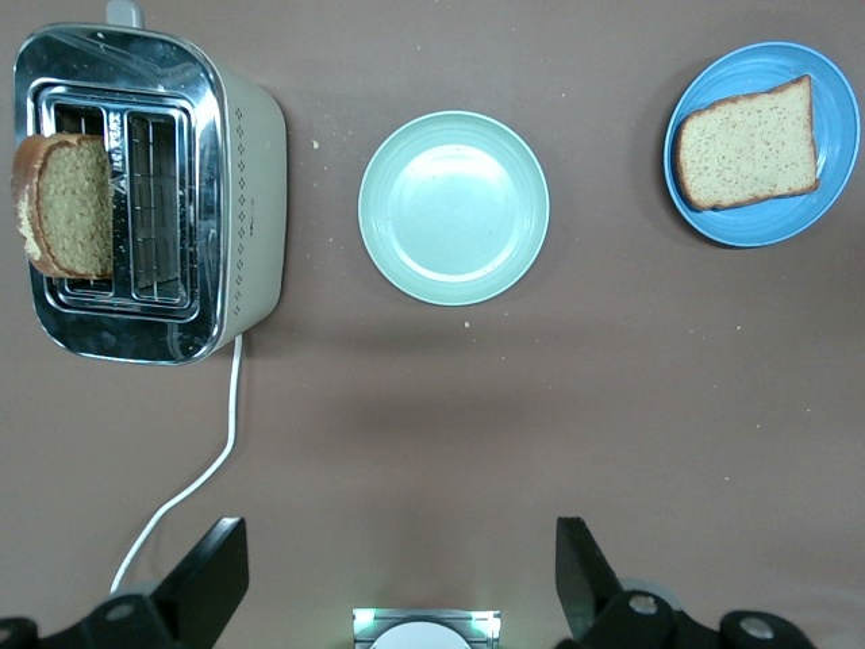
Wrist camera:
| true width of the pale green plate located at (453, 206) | 200 mm |
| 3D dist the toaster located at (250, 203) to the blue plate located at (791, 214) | 552 mm |
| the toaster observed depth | 444 mm |
